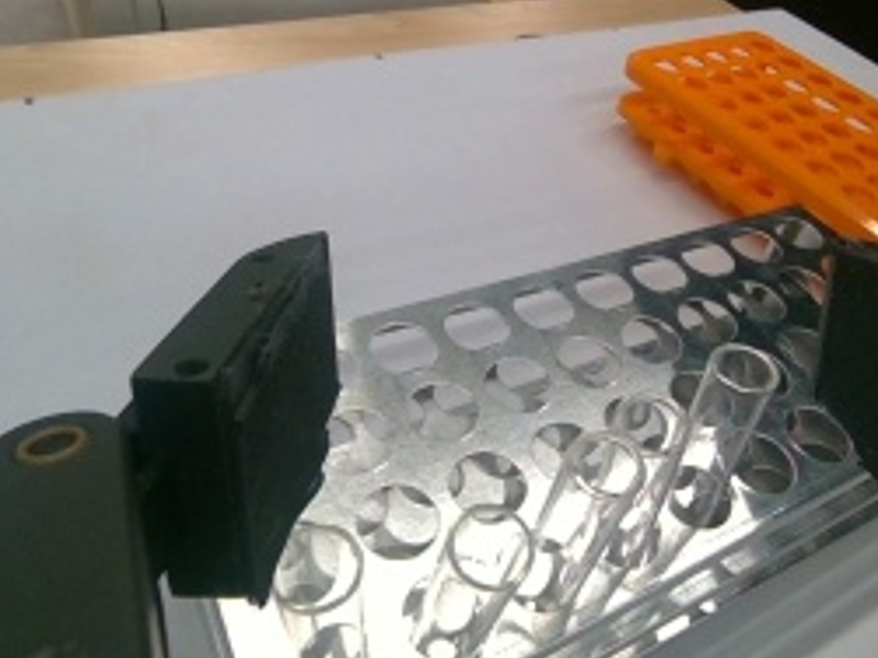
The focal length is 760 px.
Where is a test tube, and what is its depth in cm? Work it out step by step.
Pixel: (316, 575)
Edges: (282, 611), (359, 605)
Apparent size = sqrt((359 - 282)^2 + (611 - 605)^2) = 77 px
True size: about 1.5 cm
Distance from the camera = focal length * true size / apparent size = 760 * 1.5 / 77 = 14.8 cm
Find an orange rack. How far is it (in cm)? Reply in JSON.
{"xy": [743, 113], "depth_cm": 40.8}
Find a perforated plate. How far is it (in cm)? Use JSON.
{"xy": [487, 372], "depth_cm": 20.5}
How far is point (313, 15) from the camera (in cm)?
202.9
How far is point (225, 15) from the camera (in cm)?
194.1
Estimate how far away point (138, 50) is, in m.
0.480
